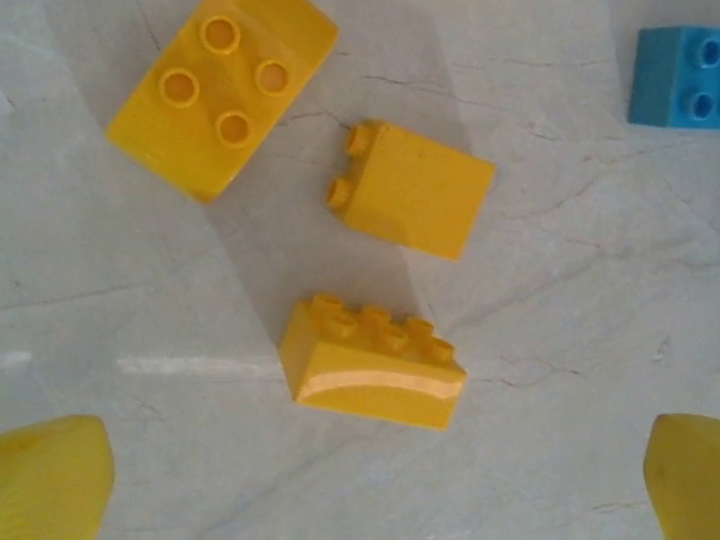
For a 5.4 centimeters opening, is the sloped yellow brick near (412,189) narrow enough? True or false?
True.

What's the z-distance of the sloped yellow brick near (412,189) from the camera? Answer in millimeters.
171 millimeters.

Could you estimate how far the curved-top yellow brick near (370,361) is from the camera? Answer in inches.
6.4 inches.

